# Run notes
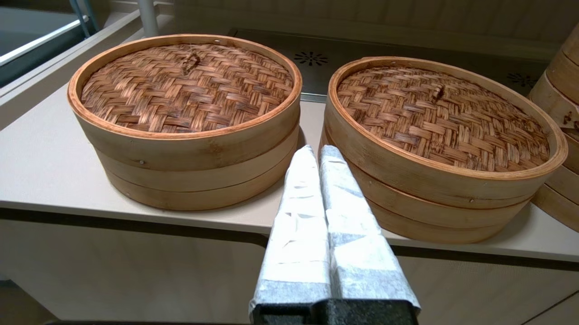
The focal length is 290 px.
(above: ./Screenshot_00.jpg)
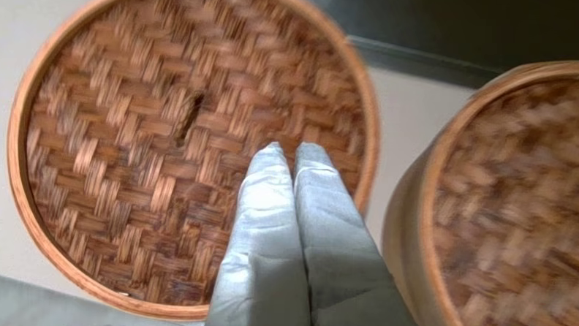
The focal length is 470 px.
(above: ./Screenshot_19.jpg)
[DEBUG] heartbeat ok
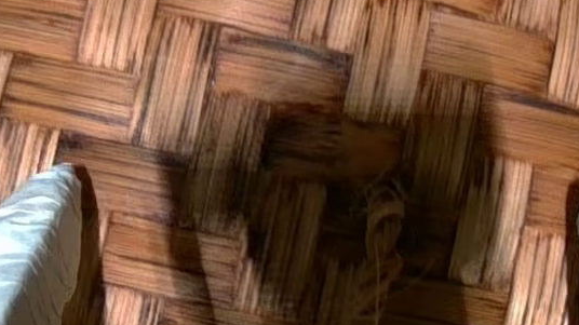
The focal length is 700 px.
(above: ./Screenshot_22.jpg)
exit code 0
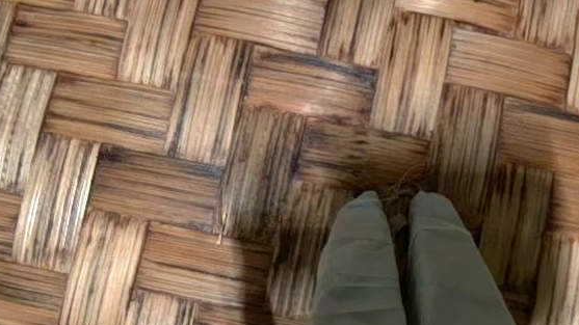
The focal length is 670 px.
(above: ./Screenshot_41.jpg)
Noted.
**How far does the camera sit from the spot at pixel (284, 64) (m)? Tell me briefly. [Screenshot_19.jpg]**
The depth of the spot at pixel (284, 64) is 0.337 m.

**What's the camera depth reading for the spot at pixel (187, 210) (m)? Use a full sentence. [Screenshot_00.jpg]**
The estimated depth of the spot at pixel (187, 210) from the camera is 0.309 m.

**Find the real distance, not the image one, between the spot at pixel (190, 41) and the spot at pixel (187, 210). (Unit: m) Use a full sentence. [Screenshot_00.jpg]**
The real-world distance between the spot at pixel (190, 41) and the spot at pixel (187, 210) is approximately 0.245 m.

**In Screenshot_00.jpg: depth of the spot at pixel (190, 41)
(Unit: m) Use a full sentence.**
The z-distance from the camera to the spot at pixel (190, 41) is 0.409 m.

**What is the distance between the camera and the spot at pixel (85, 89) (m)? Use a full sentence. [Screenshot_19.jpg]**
The camera sees the spot at pixel (85, 89) at a depth of 0.324 m.

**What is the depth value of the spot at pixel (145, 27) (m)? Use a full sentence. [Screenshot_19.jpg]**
The estimated depth of the spot at pixel (145, 27) from the camera is 0.338 m.

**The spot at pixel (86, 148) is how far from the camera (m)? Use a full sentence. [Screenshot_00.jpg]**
The z-distance from the camera to the spot at pixel (86, 148) is 0.362 m.

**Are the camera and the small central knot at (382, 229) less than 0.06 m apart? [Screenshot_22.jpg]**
No

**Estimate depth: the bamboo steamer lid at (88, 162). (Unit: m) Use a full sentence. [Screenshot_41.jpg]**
The bamboo steamer lid at (88, 162) appears at a camera distance of 0.136 m.

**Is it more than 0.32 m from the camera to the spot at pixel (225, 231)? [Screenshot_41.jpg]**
No

